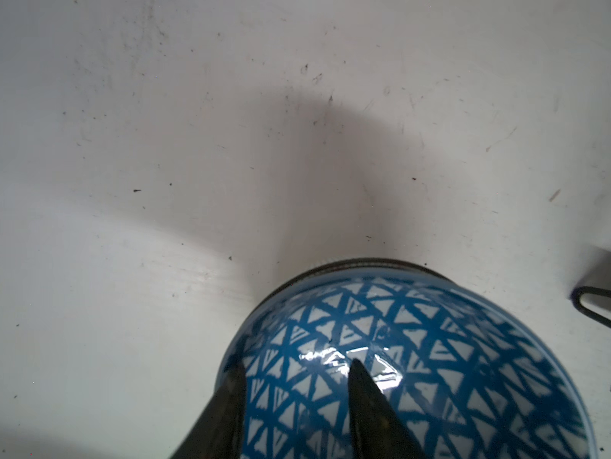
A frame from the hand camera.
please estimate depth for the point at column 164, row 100 124 millimeters
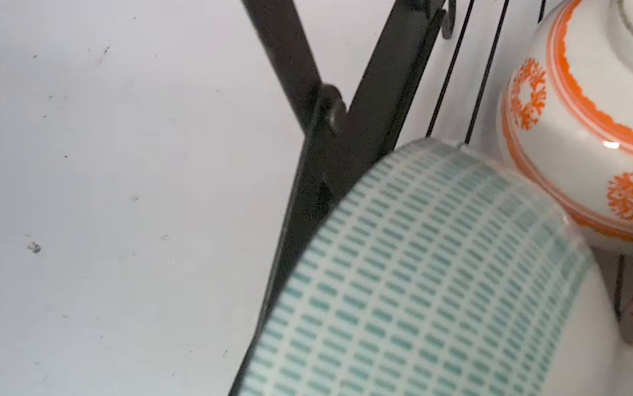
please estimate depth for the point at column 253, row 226 235 millimeters
